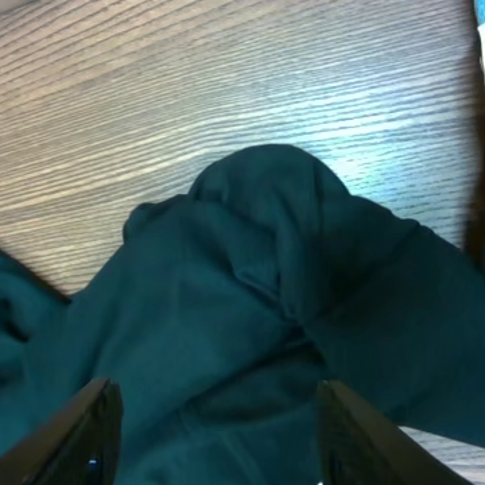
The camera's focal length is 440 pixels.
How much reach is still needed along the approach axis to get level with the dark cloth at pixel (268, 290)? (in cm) 15.9 centimeters
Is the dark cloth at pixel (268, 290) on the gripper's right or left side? Right
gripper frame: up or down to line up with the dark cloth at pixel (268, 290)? Down
